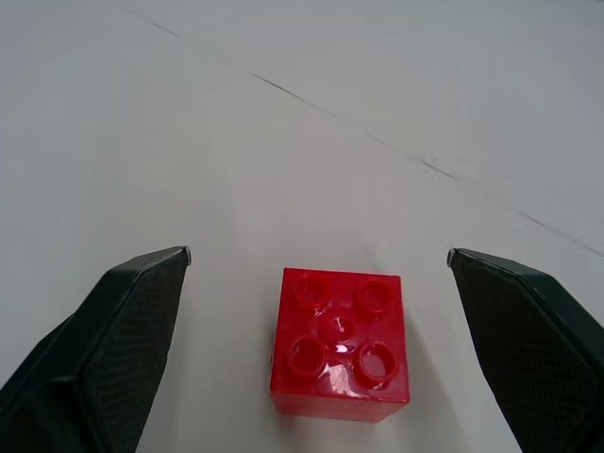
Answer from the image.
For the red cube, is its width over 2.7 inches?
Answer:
no
